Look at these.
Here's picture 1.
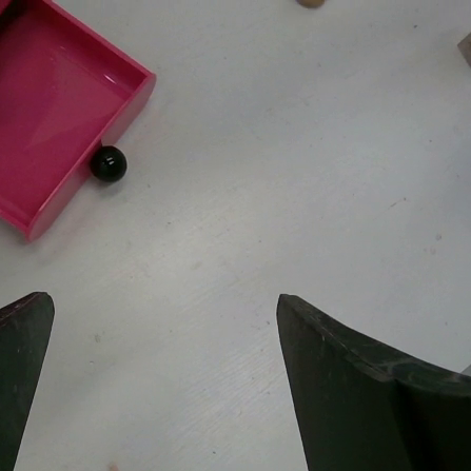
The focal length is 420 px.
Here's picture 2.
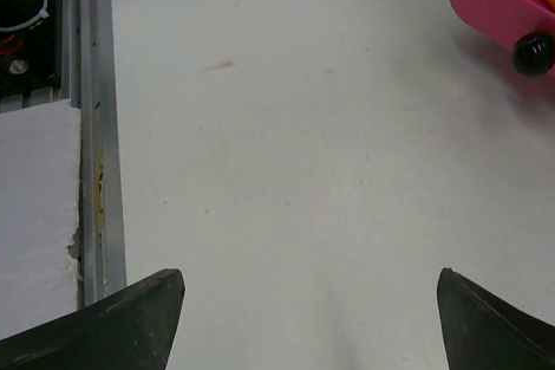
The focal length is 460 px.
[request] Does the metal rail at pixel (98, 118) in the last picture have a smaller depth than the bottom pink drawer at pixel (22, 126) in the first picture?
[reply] no
